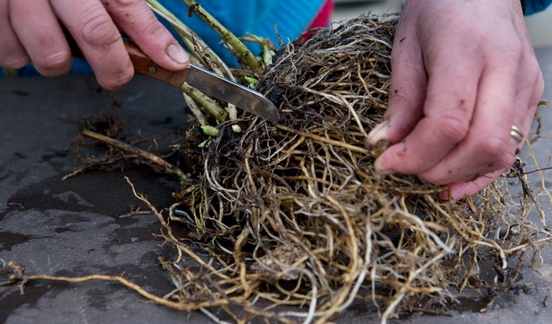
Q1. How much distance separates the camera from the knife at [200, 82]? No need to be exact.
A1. 43 centimeters

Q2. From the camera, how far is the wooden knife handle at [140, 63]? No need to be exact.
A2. 43 centimeters

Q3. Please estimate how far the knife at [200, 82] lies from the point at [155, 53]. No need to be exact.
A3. 4 centimeters

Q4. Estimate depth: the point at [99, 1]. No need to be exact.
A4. 40 centimeters

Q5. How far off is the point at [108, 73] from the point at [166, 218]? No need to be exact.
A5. 14 centimeters

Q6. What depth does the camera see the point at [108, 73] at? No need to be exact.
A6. 42 centimeters

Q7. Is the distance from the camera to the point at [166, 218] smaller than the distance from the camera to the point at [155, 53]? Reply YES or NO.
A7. NO

